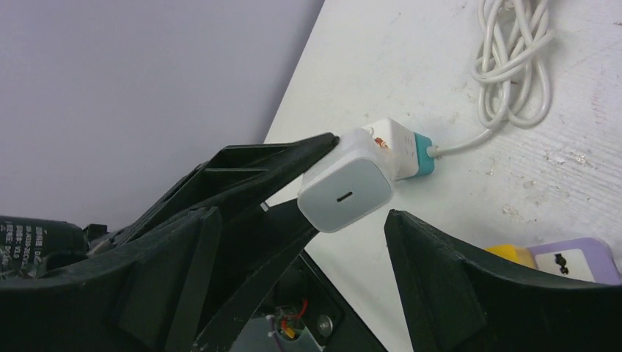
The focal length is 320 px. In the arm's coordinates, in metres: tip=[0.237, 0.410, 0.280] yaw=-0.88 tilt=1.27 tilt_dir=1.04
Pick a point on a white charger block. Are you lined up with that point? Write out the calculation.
White charger block: pixel (346, 188)
Where the gripper would land if lowered straight down: (307, 214)
Error right in the image ≈ 0.020 m
Error up in the image ≈ 0.010 m
Image right, in the arm's axes = (cos(yaw), sin(yaw)) = (cos(-0.88), sin(-0.88)) = (0.637, -0.771)
Image up, in the arm's axes = (-sin(yaw), cos(yaw)) = (0.771, 0.637)
Move = error right * image right + error up * image up = 0.020 * (0.637, -0.771) + 0.010 * (0.771, 0.637) = (0.020, -0.009) m
Goal = tip + move = (0.237, 0.410) + (0.020, -0.009) = (0.257, 0.401) m
Distance to move = sqrt(0.020^2 + (-0.009)^2) = 0.022 m
Lined up (within 0.02 m)? 0.022 >= 0.02, so no
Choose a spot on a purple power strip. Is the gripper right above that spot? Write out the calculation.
Purple power strip: pixel (577, 258)
Where the gripper would land if lowered straight down: (307, 214)
Error right in the image ≈ 0.064 m
Error up in the image ≈ -0.023 m
Image right, in the arm's axes = (cos(yaw), sin(yaw)) = (cos(-0.88), sin(-0.88)) = (0.637, -0.771)
Image up, in the arm's axes = (-sin(yaw), cos(yaw)) = (0.771, 0.637)
Move = error right * image right + error up * image up = 0.064 * (0.637, -0.771) + (-0.023) * (0.771, 0.637) = (0.023, -0.064) m
Goal = tip + move = (0.237, 0.410) + (0.023, -0.064) = (0.260, 0.346) m
Distance to move = sqrt(0.023^2 + (-0.064)^2) = 0.068 m
Lined up (within 0.02 m)? 0.068 >= 0.02, so no
